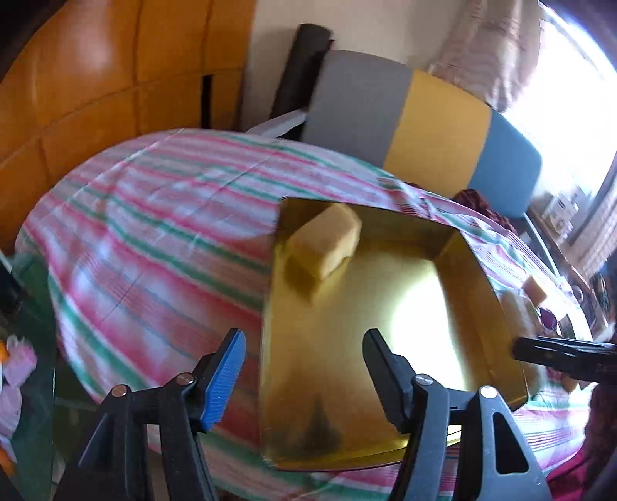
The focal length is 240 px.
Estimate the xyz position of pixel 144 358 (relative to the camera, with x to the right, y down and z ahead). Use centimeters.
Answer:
(-14.7, 8.3, 17.2)

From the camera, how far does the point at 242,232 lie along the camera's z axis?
0.994 feet

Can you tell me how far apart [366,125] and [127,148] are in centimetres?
86.3

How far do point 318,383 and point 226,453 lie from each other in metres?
0.10

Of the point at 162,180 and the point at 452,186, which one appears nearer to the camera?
the point at 162,180

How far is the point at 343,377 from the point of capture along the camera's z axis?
0.20m

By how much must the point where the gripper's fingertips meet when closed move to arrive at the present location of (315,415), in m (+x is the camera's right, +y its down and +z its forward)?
(0.011, 0.090, 0.043)

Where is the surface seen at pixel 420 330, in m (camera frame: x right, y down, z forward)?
(0.136, 0.072, 0.245)

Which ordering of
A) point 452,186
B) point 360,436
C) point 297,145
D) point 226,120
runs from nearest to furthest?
point 360,436 < point 297,145 < point 452,186 < point 226,120

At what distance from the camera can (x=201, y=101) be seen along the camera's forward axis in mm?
828

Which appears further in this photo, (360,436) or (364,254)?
(364,254)

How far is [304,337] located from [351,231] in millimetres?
126

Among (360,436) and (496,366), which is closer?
(360,436)

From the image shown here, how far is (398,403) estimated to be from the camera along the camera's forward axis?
0.07 metres

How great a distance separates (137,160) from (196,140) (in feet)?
0.52

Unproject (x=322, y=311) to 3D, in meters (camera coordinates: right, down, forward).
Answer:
(0.020, 0.044, 0.243)

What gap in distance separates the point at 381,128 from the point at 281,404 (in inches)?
38.90

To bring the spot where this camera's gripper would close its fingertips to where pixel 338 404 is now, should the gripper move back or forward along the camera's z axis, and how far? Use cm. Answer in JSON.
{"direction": "forward", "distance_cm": 5.3}

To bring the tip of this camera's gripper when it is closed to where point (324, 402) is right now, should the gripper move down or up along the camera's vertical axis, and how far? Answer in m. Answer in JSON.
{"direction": "down", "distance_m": 0.081}

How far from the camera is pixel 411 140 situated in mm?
788

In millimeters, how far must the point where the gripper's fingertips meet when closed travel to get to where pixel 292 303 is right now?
113

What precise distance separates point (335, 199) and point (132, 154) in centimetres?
51.1

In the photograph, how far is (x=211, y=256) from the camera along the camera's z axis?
0.27 m

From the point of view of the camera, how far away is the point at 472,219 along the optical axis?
1.406ft

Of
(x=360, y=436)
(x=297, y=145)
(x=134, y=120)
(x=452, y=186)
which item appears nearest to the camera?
(x=360, y=436)

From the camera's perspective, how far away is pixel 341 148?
0.91 meters

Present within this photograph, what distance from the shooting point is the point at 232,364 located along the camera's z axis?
9.5 centimetres
